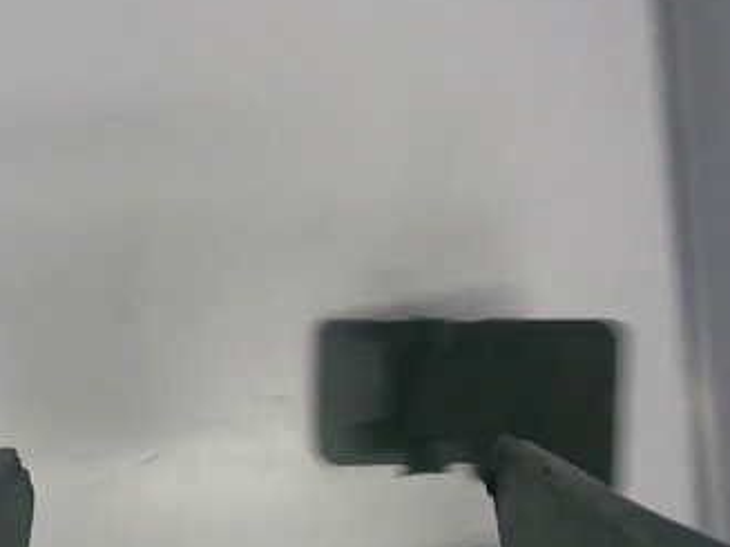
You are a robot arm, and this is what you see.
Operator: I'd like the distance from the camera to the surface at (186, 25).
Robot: 16.1 inches or so.
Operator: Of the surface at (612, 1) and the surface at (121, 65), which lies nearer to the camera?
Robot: The surface at (121, 65) sits closer.
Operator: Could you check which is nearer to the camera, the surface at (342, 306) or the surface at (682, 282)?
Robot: The surface at (342, 306), by the look of it.
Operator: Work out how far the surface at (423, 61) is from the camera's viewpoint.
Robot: About 17.5 inches.
